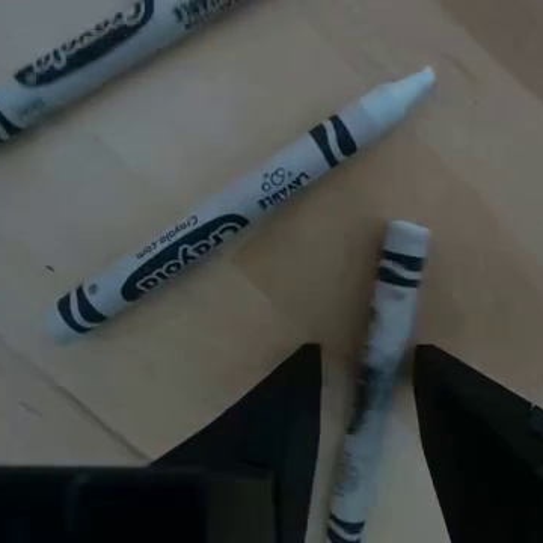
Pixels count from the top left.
[request] For an arm entering from the left edge of the camera's view, which of the white-tipped crayon at (x=368, y=118) or the white crayon at (x=144, y=29) is first in line?
[reply] The white crayon.
[request] If the white-tipped crayon at (x=368, y=118) is struck on the side facing away from the white crayon at (x=144, y=29), which way does it get knocked from the camera's view, right or left?
[reply] Left.
[request] Treated as a south-up map, would the white crayon at (x=144, y=29) lie to the south of the white-tipped crayon at (x=368, y=118)?
[reply] Yes.
